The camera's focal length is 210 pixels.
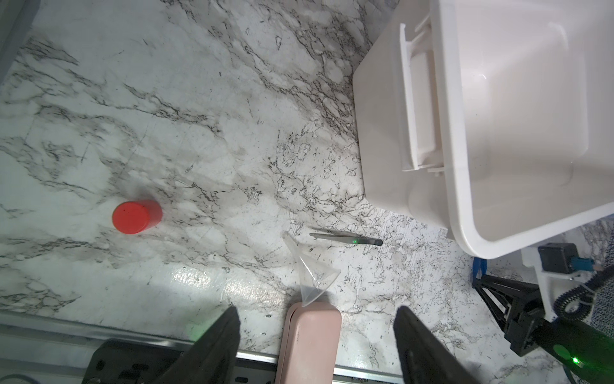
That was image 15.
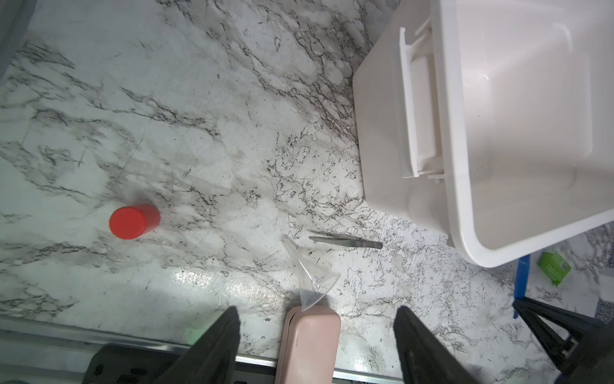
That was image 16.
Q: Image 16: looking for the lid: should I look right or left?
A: left
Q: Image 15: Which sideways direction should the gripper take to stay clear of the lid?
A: right
